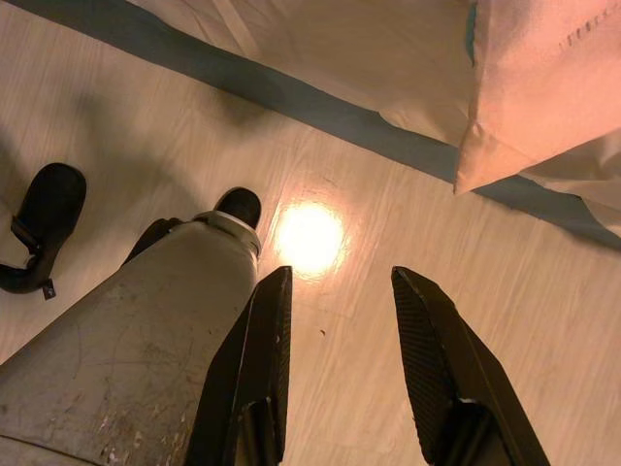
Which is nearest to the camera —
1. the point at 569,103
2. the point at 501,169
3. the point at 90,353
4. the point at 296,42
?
the point at 90,353

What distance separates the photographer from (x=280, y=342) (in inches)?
3.11

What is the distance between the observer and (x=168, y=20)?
36.4 cm

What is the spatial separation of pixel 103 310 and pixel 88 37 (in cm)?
58.7

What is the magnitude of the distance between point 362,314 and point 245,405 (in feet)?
2.071

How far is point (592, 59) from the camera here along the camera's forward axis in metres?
0.143

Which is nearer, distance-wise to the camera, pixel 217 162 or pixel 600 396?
pixel 217 162

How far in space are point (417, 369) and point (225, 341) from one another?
4.3cm

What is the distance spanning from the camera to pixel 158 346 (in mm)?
115

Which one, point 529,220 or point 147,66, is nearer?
point 147,66

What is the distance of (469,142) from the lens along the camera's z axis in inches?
6.69

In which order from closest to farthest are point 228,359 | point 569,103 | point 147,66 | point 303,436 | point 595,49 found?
point 228,359 < point 595,49 < point 569,103 < point 147,66 < point 303,436

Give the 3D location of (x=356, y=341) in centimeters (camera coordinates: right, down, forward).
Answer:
(8.7, 19.6, 68.3)

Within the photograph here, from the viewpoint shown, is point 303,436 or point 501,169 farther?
point 303,436

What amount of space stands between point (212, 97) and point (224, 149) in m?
0.077

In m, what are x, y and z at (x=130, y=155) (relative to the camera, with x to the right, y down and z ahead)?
(-0.262, -0.108, 0.586)

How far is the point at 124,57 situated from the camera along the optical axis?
1.862 ft

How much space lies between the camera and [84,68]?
1.845 ft

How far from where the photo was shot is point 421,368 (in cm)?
8.5

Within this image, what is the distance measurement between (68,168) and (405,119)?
18.56 inches

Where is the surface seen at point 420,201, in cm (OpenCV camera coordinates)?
(19.1, -4.5, 65.7)

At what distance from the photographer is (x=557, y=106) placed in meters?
0.162

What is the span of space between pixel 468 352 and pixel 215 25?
35.1cm
